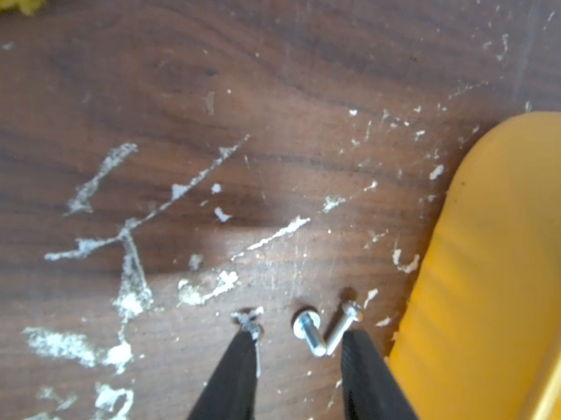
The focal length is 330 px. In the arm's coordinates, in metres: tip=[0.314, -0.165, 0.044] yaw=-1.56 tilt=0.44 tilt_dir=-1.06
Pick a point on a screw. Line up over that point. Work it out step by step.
Screw: pixel (306, 323)
Spot straight below the gripper: (262, 284)
Gap right in the picture ≈ 0.017 m
Gap up in the picture ≈ -0.020 m
Picture right, in the arm's axes = (cos(yaw), sin(yaw)) = (cos(-1.56), sin(-1.56)) = (0.011, -1.000)
Picture up, in the arm's axes = (-sin(yaw), cos(yaw)) = (1.000, 0.011)
Move = gap right × picture right + gap up × picture up = 0.017 × (0.011, -1.000) + (-0.020) × (1.000, 0.011) = (-0.020, -0.017) m
Goal = tip + move = (0.314, -0.165) + (-0.020, -0.017) = (0.294, -0.182) m
Length of the move = √((-0.020)² + (-0.017)²) = 0.026 m
Lined up before the move (within 0.02 m)? 0.026 ≥ 0.02, so no
